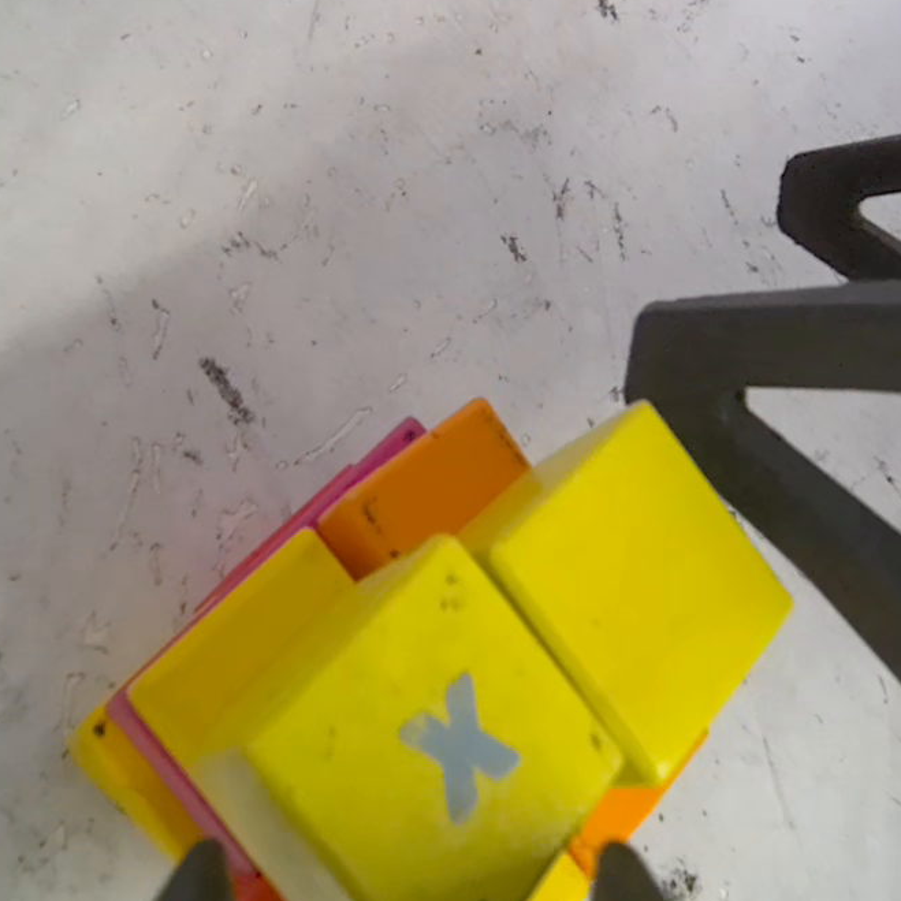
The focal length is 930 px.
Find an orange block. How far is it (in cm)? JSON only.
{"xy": [458, 466], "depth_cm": 13.4}
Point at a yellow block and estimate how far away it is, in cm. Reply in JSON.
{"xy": [613, 546], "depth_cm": 10.4}
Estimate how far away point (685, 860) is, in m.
0.19
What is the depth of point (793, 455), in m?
0.12
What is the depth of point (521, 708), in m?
0.09
